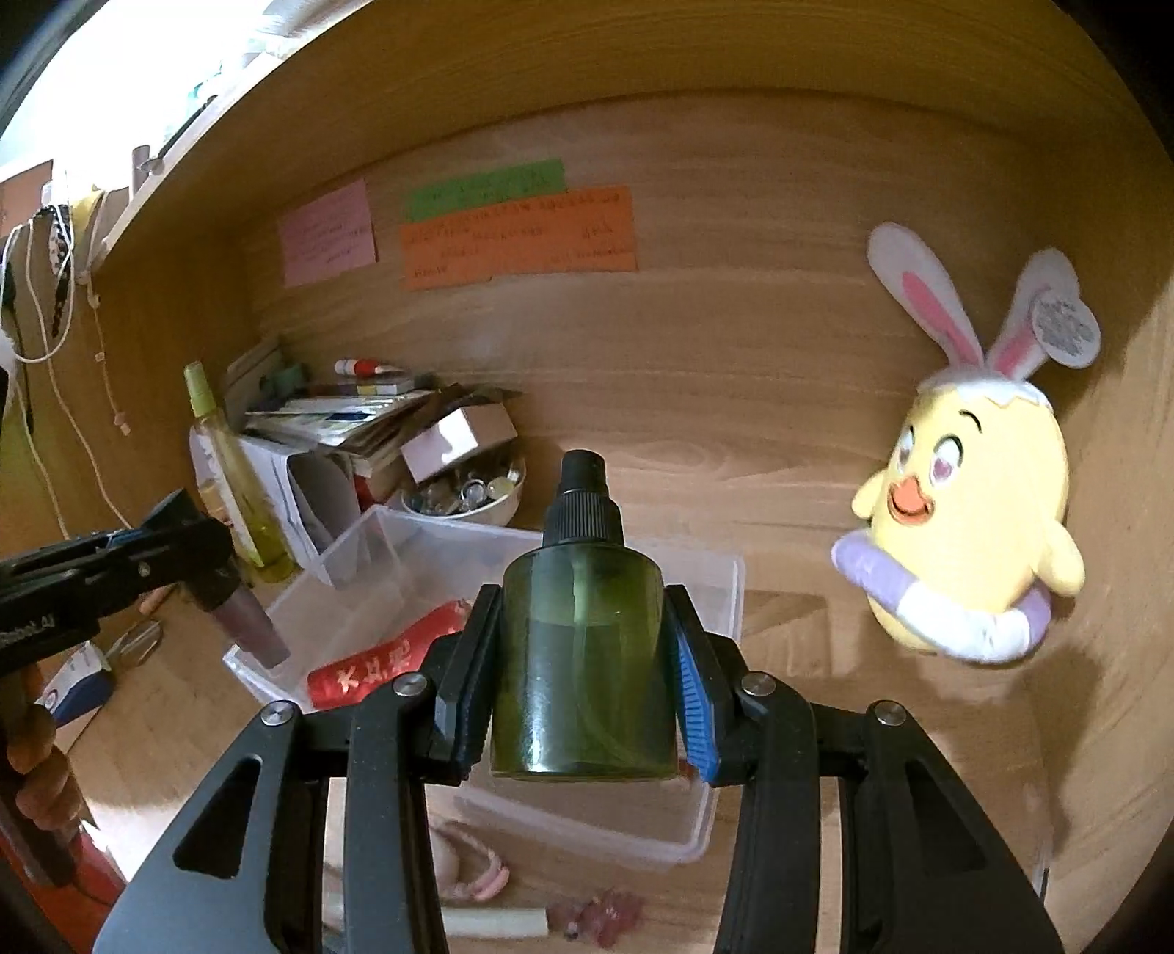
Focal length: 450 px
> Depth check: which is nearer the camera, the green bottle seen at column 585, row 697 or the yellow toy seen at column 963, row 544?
green bottle
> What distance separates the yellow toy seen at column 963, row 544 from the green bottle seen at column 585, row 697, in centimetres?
22.1
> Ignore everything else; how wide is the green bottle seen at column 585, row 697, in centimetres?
3.5
